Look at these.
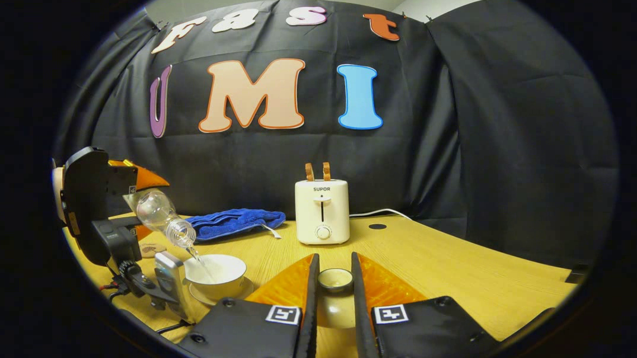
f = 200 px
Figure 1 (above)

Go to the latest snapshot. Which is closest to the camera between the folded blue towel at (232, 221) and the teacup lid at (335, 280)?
The teacup lid
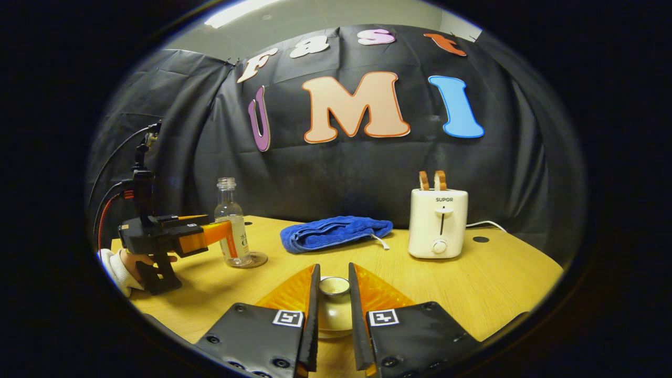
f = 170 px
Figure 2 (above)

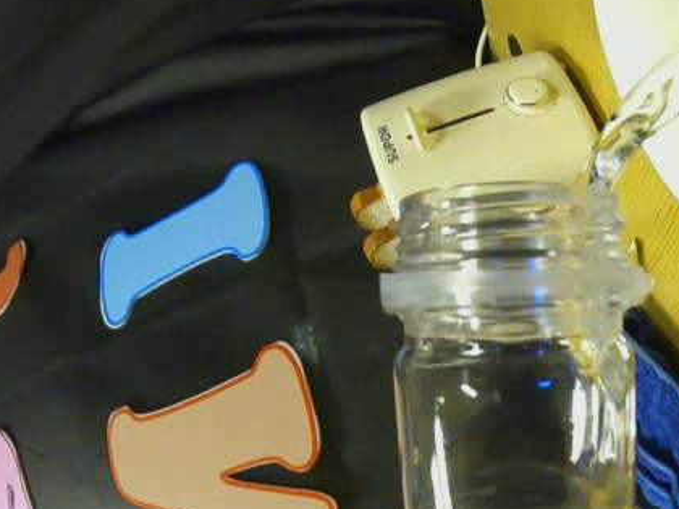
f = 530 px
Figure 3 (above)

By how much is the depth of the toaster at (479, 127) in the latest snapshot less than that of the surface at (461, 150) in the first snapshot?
25.9 centimeters
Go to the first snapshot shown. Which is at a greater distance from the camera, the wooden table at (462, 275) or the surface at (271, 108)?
The surface at (271, 108)
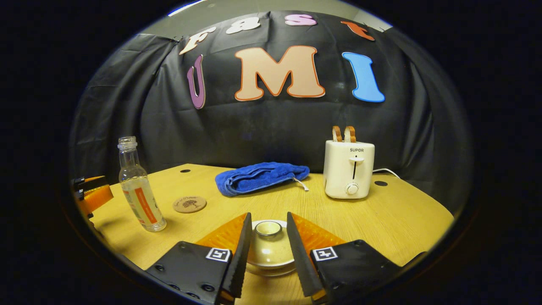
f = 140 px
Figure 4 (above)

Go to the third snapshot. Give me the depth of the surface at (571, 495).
6.6 centimeters
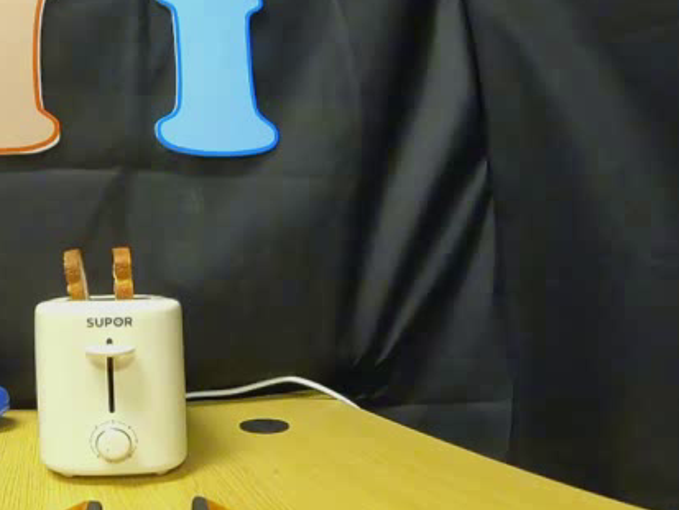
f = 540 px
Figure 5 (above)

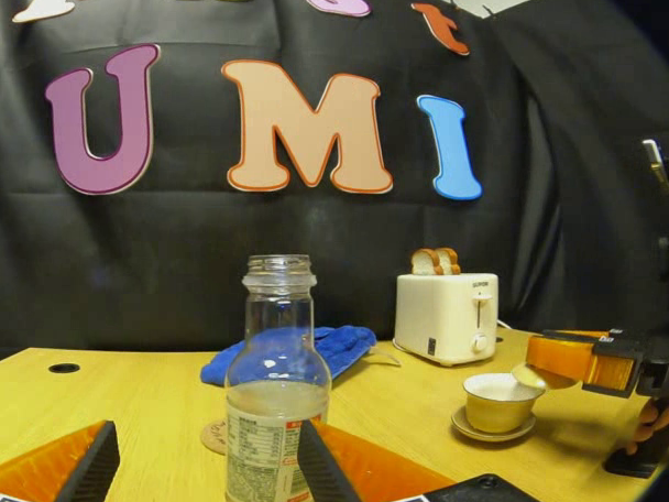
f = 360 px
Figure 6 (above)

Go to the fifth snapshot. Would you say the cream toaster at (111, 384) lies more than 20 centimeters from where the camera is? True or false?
True
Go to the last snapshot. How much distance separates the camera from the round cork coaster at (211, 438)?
27.3 centimeters
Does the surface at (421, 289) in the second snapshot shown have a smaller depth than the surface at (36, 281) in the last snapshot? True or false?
True
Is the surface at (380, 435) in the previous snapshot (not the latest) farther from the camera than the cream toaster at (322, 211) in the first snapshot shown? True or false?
True
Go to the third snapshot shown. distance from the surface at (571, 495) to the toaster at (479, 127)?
29.1 centimeters
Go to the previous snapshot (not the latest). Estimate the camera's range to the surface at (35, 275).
55.3 centimeters
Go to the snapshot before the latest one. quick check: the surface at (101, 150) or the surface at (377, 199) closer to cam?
The surface at (101, 150)
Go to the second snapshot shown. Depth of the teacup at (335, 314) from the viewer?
8.5 centimeters
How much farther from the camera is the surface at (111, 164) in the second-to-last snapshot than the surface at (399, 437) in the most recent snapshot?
30.3 centimeters
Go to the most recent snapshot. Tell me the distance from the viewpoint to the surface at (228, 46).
59.9 centimeters
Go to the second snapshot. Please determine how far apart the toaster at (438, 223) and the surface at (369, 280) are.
26.7 centimeters
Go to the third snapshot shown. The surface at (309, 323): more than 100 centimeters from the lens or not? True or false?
False
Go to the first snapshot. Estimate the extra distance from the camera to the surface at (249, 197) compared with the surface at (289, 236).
14.7 centimeters
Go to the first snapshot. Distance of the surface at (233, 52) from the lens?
56.9 centimeters
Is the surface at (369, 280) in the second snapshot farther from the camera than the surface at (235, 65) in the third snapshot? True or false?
False
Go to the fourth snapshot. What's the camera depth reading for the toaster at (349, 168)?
30.5 centimeters
